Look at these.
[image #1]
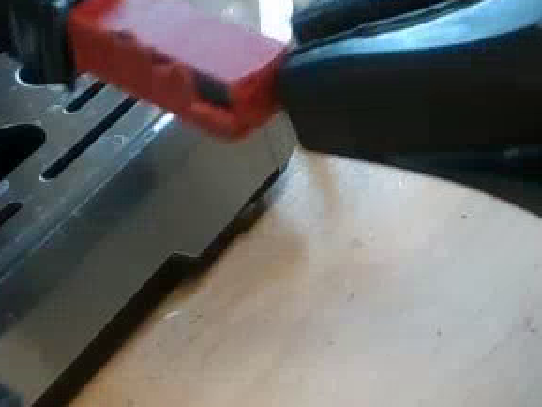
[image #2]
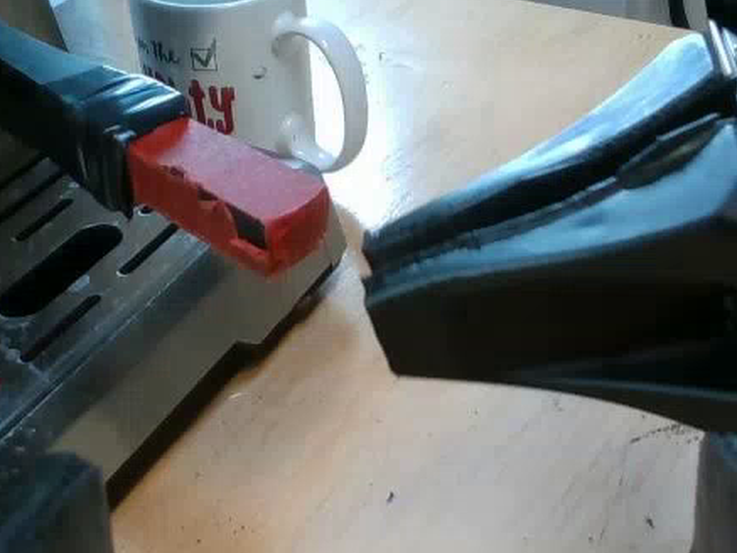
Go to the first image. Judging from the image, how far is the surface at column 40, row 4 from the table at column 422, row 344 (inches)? About 7.1 inches
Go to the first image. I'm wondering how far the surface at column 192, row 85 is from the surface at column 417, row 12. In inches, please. About 1.8 inches
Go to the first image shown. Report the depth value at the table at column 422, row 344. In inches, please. About 14.6 inches
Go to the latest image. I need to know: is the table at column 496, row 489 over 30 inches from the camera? No
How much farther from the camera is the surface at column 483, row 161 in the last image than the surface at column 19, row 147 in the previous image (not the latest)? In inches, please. 4.9 inches
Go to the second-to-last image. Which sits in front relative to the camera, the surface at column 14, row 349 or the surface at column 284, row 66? The surface at column 284, row 66
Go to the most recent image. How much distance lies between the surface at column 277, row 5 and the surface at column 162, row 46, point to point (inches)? About 2.2 inches
